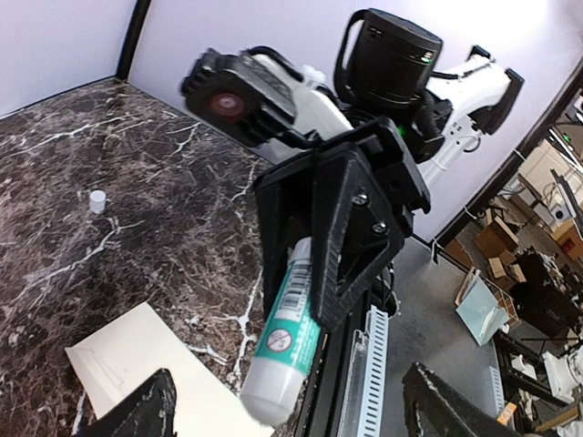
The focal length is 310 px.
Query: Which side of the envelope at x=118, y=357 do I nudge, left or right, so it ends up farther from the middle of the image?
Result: Right
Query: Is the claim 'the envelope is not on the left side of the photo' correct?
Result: No
